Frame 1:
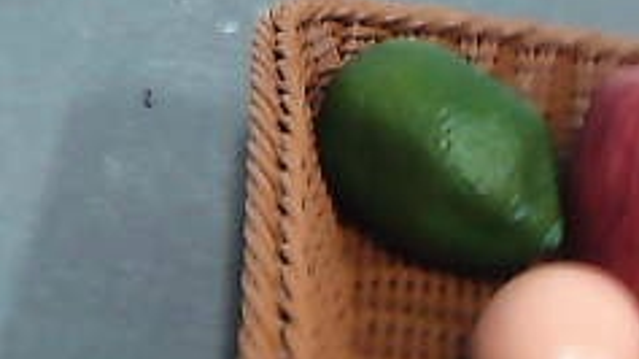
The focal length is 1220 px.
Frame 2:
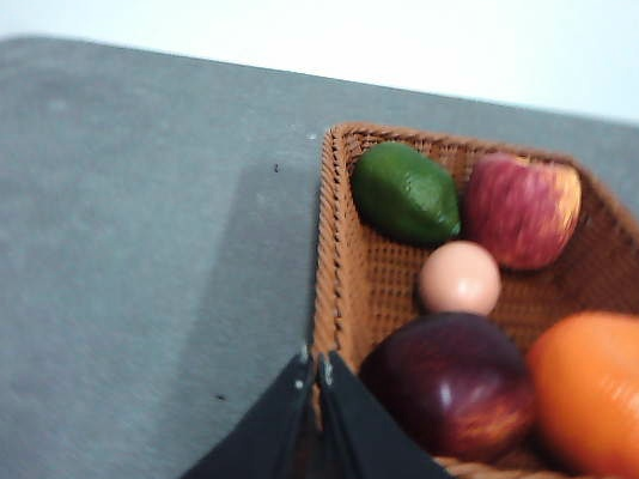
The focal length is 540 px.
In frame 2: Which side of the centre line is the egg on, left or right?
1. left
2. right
2
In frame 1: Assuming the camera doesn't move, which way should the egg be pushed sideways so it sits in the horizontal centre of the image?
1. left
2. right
1
